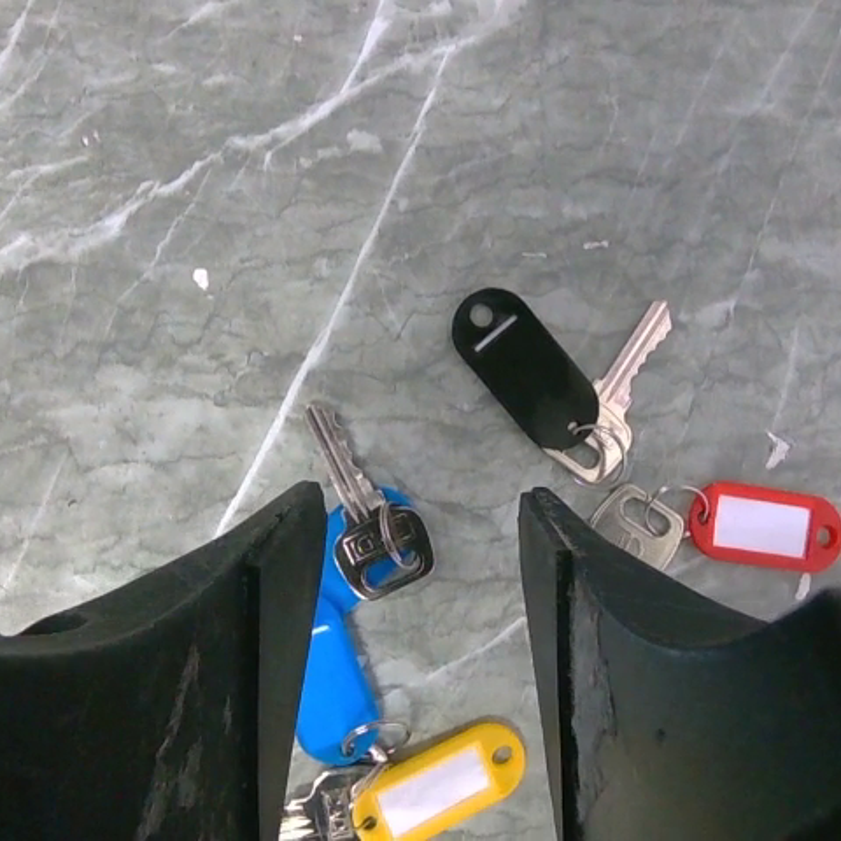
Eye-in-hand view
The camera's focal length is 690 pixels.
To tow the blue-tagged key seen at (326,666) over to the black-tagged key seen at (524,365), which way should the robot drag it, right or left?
Right.
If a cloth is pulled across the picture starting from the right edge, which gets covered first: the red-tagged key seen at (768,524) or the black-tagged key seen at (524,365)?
The red-tagged key.
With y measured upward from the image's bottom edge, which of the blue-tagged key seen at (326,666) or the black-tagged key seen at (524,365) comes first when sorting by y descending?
The black-tagged key.
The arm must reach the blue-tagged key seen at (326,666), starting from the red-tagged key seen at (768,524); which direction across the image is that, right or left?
Left.
